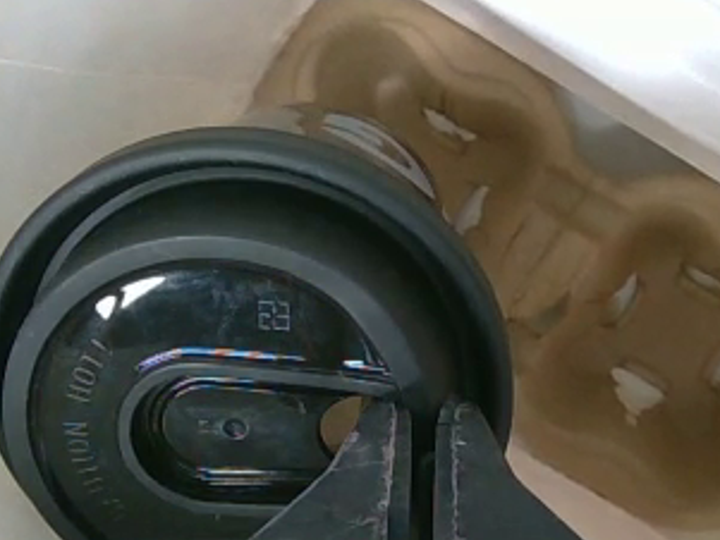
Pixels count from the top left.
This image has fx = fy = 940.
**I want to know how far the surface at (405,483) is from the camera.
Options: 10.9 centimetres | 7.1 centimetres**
10.9 centimetres

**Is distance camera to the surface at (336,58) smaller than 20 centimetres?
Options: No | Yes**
No

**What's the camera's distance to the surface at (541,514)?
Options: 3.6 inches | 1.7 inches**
3.6 inches

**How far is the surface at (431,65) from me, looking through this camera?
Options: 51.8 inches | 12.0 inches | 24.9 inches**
12.0 inches

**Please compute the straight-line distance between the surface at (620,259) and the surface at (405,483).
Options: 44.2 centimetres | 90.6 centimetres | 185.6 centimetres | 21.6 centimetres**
21.6 centimetres

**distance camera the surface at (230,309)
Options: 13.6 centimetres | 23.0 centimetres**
13.6 centimetres

